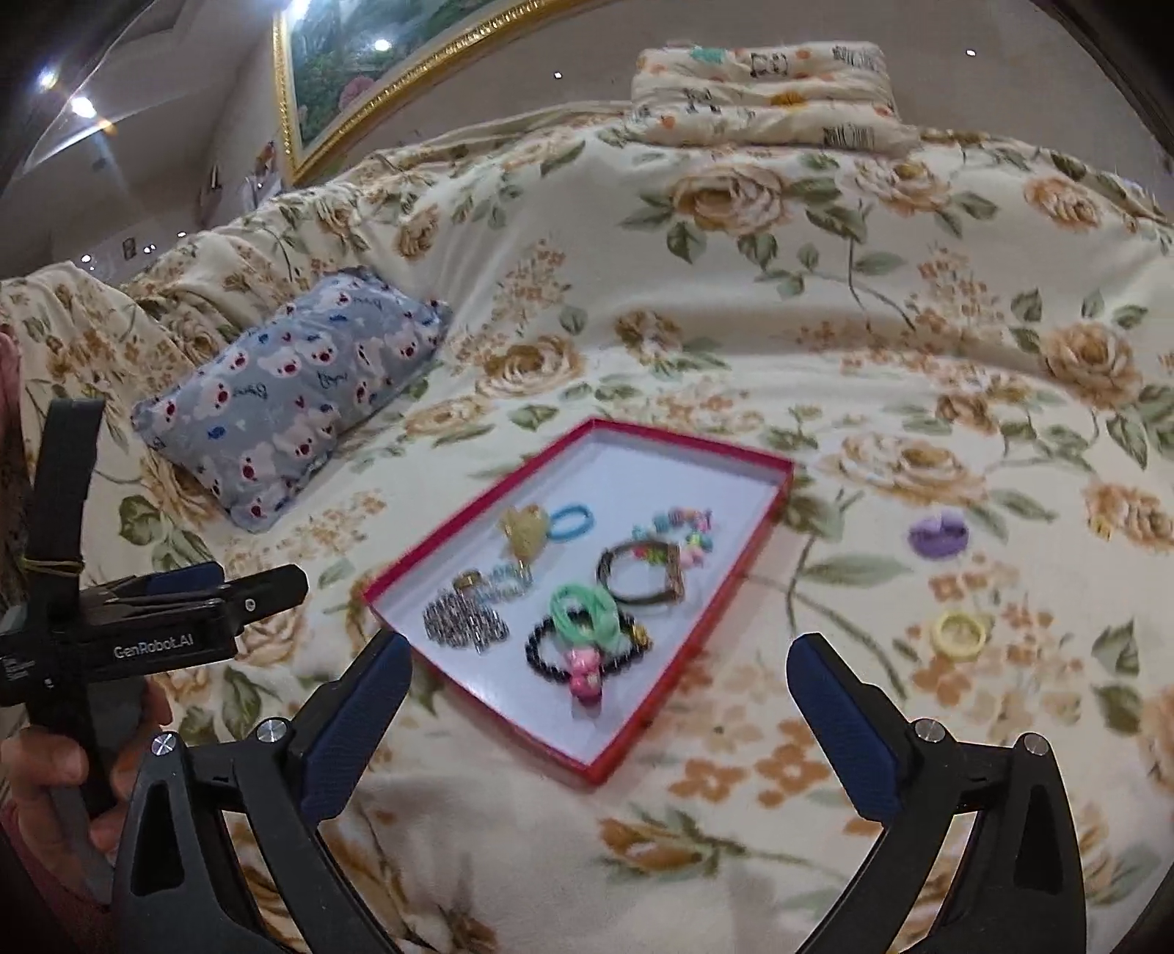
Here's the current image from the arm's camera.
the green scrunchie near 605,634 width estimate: 4.1 cm
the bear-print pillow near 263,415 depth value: 52.5 cm
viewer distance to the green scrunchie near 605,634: 24.8 cm
